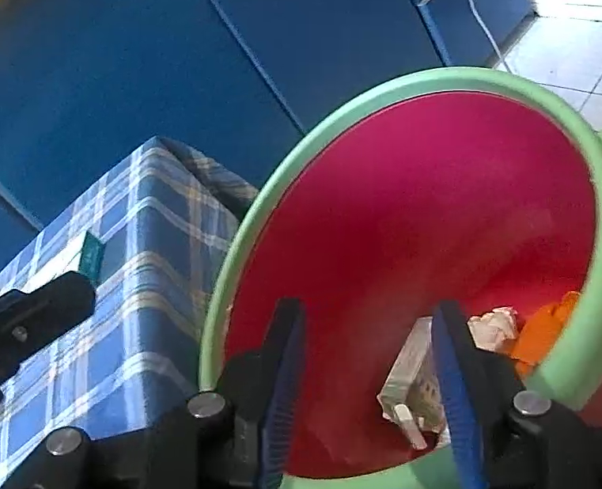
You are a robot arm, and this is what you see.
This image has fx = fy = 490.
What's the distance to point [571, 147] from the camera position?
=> 198 millimeters
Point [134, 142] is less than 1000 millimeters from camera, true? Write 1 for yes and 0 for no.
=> 1
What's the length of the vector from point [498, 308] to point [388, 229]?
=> 133 millimeters
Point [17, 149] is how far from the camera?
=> 656 millimeters
